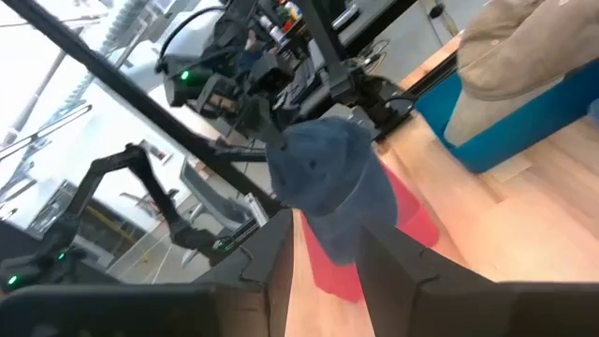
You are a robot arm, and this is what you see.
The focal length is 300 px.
what move, relative to the hand itself, reaches the hat at pixel (531, 37) 10.2 inches to the right; 3.0 inches up; 11.0 inches forward
